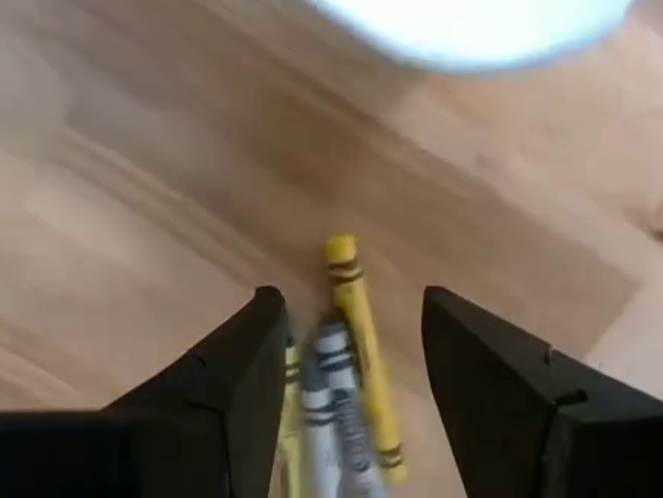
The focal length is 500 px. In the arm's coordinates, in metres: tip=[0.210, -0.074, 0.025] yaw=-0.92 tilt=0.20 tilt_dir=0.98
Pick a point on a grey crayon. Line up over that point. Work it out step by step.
Grey crayon: pixel (336, 383)
Where the gripper would land: (358, 263)
Gap right in the picture ~ -0.006 m
Gap up in the picture ~ -0.038 m
Picture right, in the arm's axes = (cos(yaw), sin(yaw)) = (cos(-0.92), sin(-0.92)) = (0.606, -0.796)
Picture up, in the arm's axes = (-sin(yaw), cos(yaw)) = (0.796, 0.606)
Move = gap right * picture right + gap up * picture up = -0.006 * (0.606, -0.796) + (-0.038) * (0.796, 0.606) = (-0.034, -0.018) m
Target = tip + move = (0.210, -0.074) + (-0.034, -0.018) = (0.176, -0.092) m
Length of the move = sqrt((-0.034)**2 + (-0.018)**2) = 0.038 m
Lined up before the move (within 0.02 m)? 0.038 >= 0.02, so no
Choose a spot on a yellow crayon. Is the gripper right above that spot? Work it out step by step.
Yellow crayon: pixel (360, 348)
Where the gripper would land: (358, 263)
Gap right in the picture ~ 0.001 m
Gap up in the picture ~ -0.026 m
Picture right, in the arm's axes = (cos(yaw), sin(yaw)) = (cos(-0.92), sin(-0.92)) = (0.606, -0.796)
Picture up, in the arm's axes = (-sin(yaw), cos(yaw)) = (0.796, 0.606)
Move = gap right * picture right + gap up * picture up = 0.001 * (0.606, -0.796) + (-0.026) * (0.796, 0.606) = (-0.020, -0.017) m
Target = tip + move = (0.210, -0.074) + (-0.020, -0.017) = (0.190, -0.091) m
Length of the move = sqrt((-0.020)**2 + (-0.017)**2) = 0.026 m
Lined up (within 0.02 m)? 0.026 >= 0.02, so no
